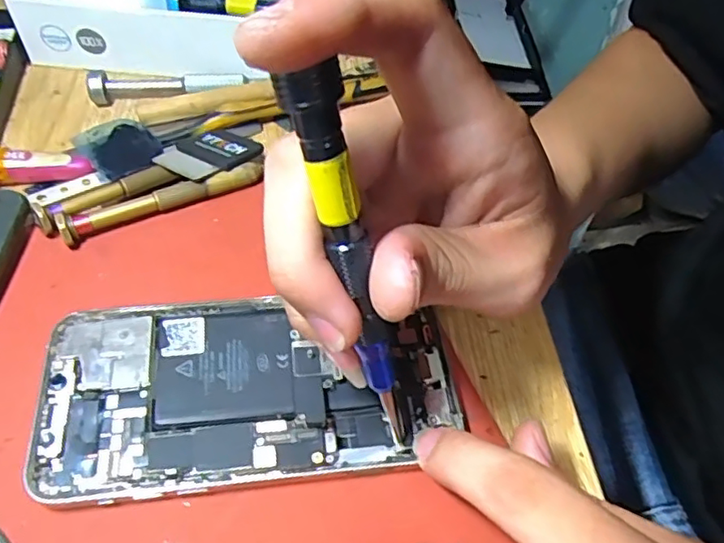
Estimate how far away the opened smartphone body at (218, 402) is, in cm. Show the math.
Edges: (34, 418), (453, 376)
Real size ≈ 15.0 cm
Size in pixels = √((453 − 34)² + (418 − 376)²) = 421 px
Focal length ≈ 610 px
Distance = focal length × real size ÷ size in pixels = 610 × 15.0 ÷ 421 = 21.7 cm
